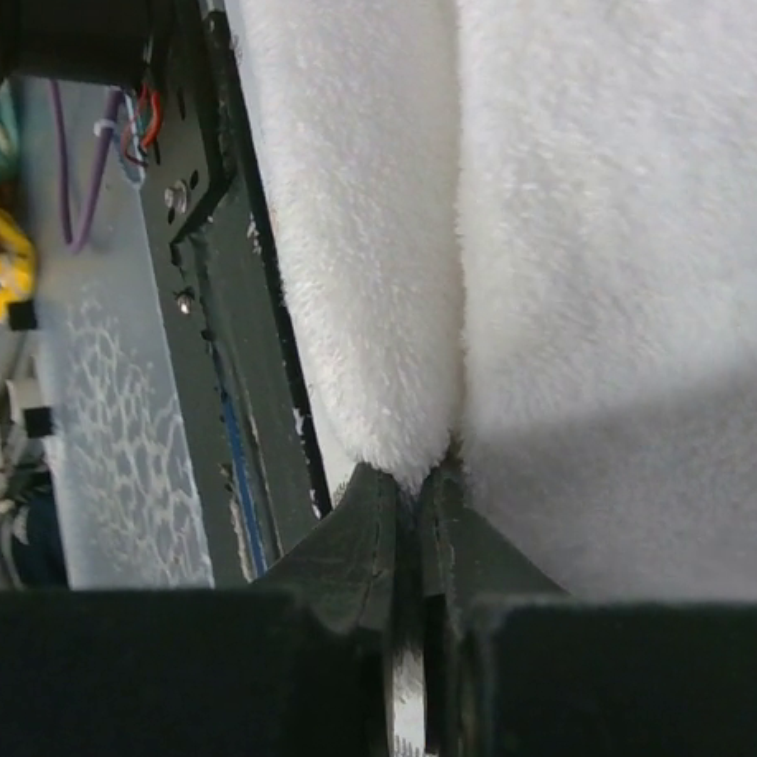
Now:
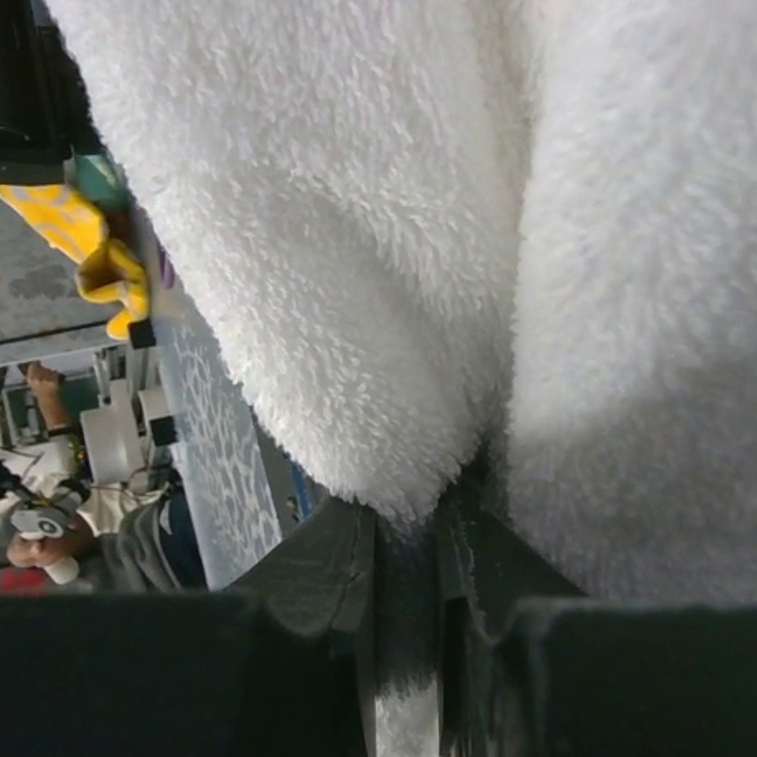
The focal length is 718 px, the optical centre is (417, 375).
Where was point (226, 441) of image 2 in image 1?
[132, 420]
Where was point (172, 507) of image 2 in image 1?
[31, 514]
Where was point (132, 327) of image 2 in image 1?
[11, 306]
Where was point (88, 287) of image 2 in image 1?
out of view
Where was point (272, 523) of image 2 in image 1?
[190, 502]
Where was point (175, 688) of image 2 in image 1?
on the gripper
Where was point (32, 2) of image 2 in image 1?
out of view
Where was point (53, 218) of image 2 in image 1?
out of view
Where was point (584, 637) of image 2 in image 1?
on the gripper
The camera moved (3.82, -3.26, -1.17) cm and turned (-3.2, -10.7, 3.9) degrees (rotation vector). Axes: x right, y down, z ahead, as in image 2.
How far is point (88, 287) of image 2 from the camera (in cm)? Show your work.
Match in image 1: out of view, so can't triangulate
Estimated depth ≈ 72.3 cm
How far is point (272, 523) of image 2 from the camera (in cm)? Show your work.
Match in image 1: (190, 502)
Lens distortion: small
Without the rotation = (190, 502) rotated by (3.2, 10.7, -3.9) degrees = (339, 467)
Disparity in x = 339 - 272 = 67 px
Pixels from centre = 339 - 417 = -78 px
Depth = (focal length · move right - pixels from centre · move ahead) / disparity = (718 · 3.82 - (-78) · (-1.17)) / 67 = (2742.76 - 91.26) / 67 = 2651.5 / 67 = 39.6 cm
